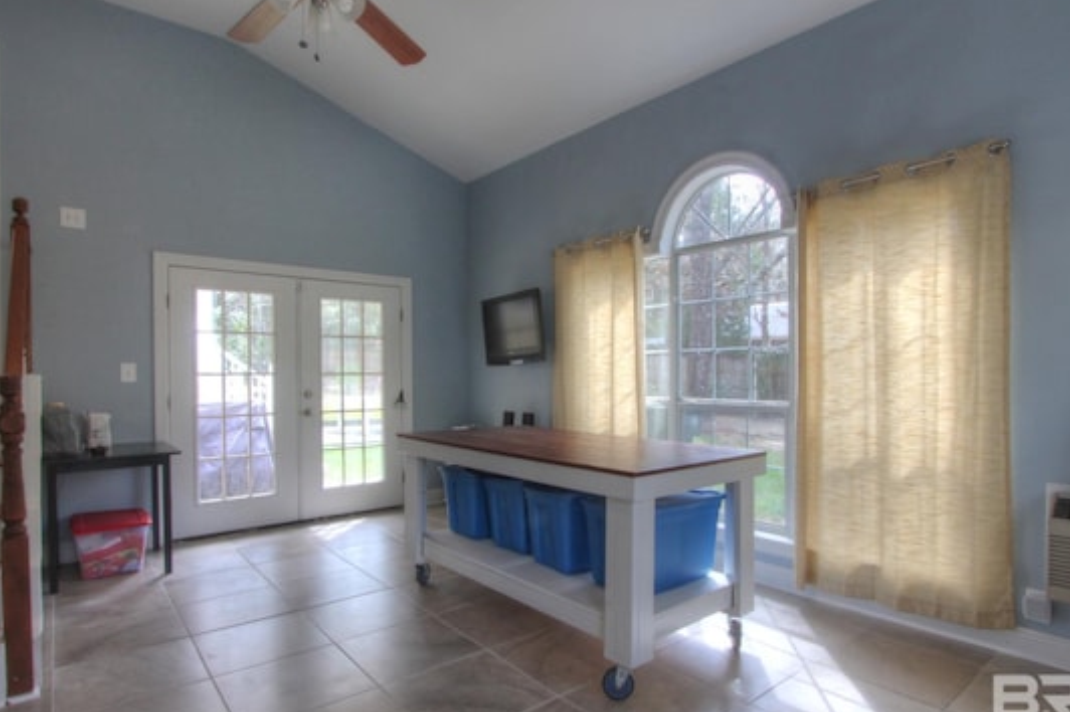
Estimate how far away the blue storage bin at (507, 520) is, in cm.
293.5
